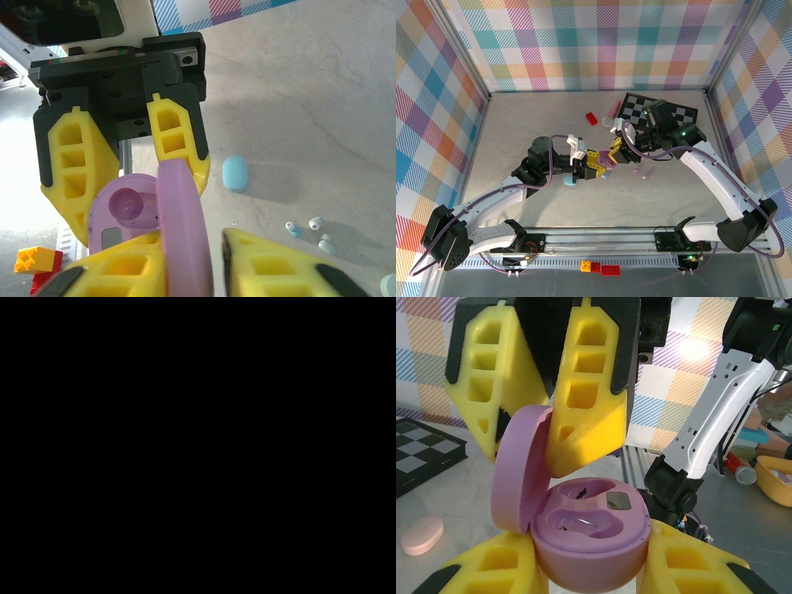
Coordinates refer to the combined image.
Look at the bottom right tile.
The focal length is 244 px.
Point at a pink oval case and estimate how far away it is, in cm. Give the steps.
Pixel: (422, 535)
Edge pixels: (412, 525), (433, 546)
Span in pixels = √((433 - 412)² + (546 - 525)²) = 30 px
Physical span ≈ 4.3 cm
Distance from the camera = focal length × physical span / span in pixels = 244 × 4.3 / 30 = 35.0 cm
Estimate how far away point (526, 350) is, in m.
0.110
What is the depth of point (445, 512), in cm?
41.9
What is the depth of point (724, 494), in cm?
62.7
